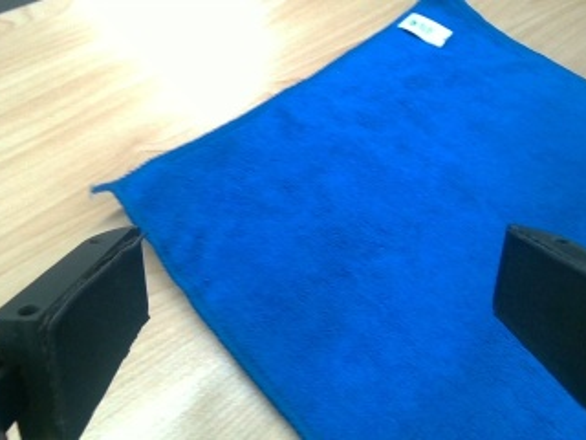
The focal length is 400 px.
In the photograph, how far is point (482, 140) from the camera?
0.243 meters

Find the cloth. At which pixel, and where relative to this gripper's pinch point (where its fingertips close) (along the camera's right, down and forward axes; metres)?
(401,230), offset (0.050, -0.002, 0.089)

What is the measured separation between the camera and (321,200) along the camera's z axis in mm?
208

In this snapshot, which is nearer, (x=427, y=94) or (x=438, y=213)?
(x=438, y=213)

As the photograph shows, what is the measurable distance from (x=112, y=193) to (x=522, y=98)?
0.263 metres

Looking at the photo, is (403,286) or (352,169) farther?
(352,169)

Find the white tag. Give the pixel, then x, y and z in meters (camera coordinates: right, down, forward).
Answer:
(425, 30), at (0.099, -0.141, 0.299)

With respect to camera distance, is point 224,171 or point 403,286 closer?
point 403,286

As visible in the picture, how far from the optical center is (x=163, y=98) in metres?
0.242

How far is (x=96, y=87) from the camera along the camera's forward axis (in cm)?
24.3

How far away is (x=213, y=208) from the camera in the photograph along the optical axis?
0.200 m

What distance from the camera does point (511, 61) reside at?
0.947ft

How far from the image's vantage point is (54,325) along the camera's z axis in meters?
0.059

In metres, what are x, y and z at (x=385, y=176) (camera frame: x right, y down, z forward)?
(0.051, -0.024, 0.221)

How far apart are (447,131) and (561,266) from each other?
182 millimetres

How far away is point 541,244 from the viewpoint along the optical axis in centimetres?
8.5

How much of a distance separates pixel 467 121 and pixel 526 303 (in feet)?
0.623

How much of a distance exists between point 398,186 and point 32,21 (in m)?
0.278

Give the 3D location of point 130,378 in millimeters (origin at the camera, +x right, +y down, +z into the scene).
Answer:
(-65, 63, 156)
